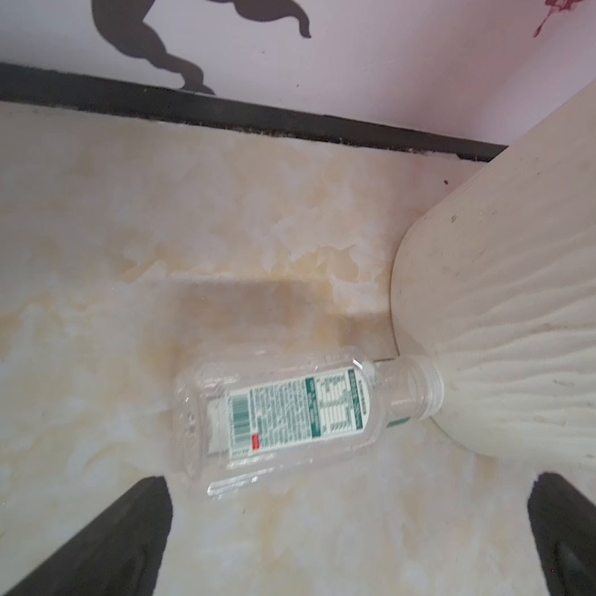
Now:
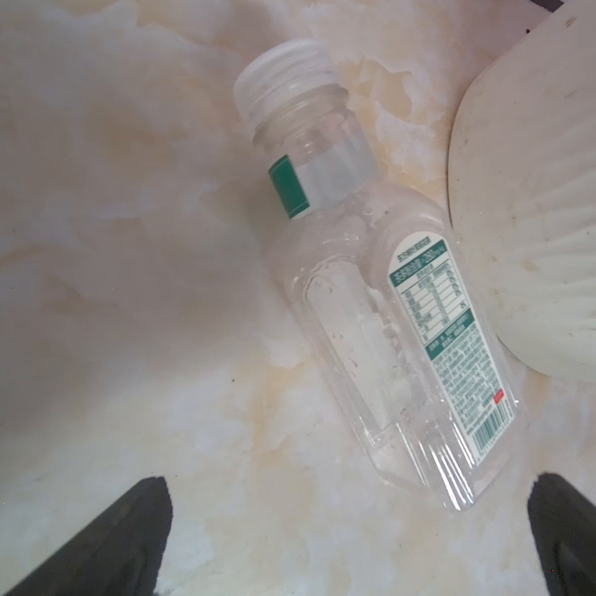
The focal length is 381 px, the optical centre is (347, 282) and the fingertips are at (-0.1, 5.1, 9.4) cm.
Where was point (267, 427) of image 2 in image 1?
[271, 543]
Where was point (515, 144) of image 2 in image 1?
[430, 301]
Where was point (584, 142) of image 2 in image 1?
[467, 309]
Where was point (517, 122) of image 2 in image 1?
[430, 285]
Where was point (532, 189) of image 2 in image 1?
[443, 335]
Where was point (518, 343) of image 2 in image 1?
[463, 437]
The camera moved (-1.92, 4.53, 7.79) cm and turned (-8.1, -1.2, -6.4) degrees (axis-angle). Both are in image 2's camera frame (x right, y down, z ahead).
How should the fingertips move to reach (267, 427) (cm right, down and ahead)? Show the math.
Match in image 1: (271, 543)
Lens distortion: small, but non-square pixels can throw off triangulation
Depth ≈ 15.6 cm
Right of the camera ≈ -3.3 cm
Down from the camera ≈ 5.6 cm
Offset = (right, down, depth) - fingertips = (-3.3, 5.6, 15.6) - (-0.1, 5.1, 9.4) = (-3.2, 0.5, 6.2) cm
Would closing now pinch that exact spot? no
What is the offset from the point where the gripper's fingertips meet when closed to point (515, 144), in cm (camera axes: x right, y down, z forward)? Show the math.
Match in image 1: (430, 301)
Lens distortion: small, but non-square pixels can throw off triangulation
Depth ≈ 19.0 cm
Right of the camera ≈ 8.4 cm
Down from the camera ≈ -6.4 cm
Offset = (right, down, depth) - fingertips = (8.4, -6.4, 19.0) - (-0.1, 5.1, 9.4) = (8.5, -11.5, 9.6) cm
Would closing now pinch that exact spot? no
